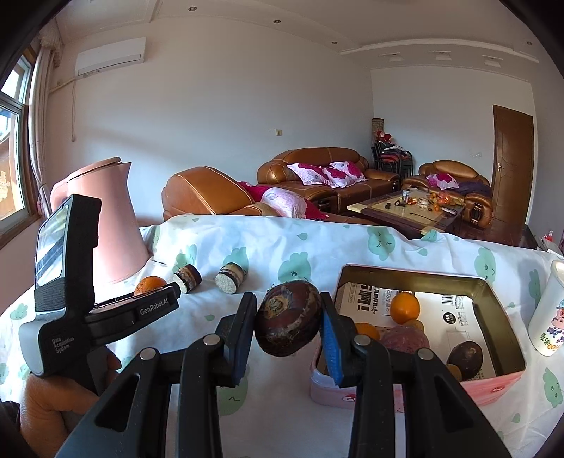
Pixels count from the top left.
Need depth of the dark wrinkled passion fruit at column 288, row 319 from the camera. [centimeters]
~9.6 cm

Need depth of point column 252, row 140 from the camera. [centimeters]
~248.7 cm

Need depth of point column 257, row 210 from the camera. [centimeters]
~116.2 cm

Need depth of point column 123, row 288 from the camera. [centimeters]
~28.8 cm

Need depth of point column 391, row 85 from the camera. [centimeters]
~320.5 cm

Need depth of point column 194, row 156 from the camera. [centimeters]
~211.9 cm

